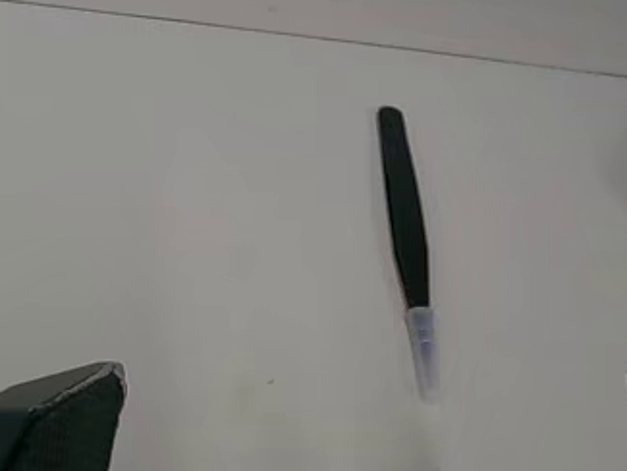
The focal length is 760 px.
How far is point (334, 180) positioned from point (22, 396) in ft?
0.521

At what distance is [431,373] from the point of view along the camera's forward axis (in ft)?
0.616

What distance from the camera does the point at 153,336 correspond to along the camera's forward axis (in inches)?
6.83

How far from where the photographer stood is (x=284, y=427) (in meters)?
0.167

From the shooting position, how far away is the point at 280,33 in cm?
29.0

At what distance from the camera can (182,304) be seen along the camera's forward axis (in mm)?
183

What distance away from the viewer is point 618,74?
1.096 feet

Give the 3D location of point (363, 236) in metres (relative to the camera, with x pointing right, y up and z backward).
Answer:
(0.014, -0.001, -0.216)

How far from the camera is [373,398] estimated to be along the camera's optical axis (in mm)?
178

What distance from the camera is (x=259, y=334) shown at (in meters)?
0.183

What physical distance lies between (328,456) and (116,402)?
0.248 feet

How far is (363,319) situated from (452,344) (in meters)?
0.024

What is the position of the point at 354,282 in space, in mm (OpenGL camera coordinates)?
(11, -13, -203)

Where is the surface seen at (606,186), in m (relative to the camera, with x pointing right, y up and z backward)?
(0.103, 0.017, -0.270)

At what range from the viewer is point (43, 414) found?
0.242 ft
